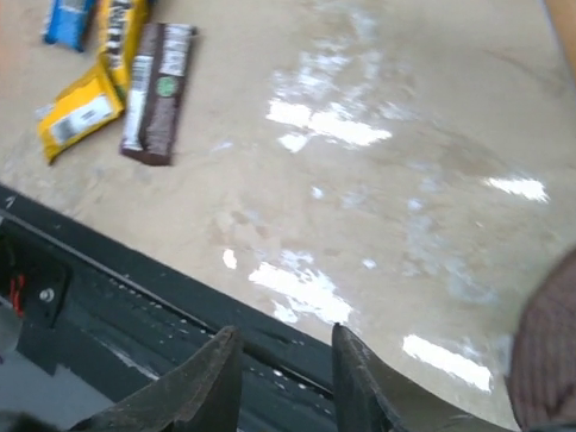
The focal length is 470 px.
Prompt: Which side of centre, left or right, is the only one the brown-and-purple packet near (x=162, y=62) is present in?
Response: left

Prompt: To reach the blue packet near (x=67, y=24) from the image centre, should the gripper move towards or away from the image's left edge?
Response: towards

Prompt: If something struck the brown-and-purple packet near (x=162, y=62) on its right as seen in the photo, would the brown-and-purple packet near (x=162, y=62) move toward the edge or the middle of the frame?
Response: the edge

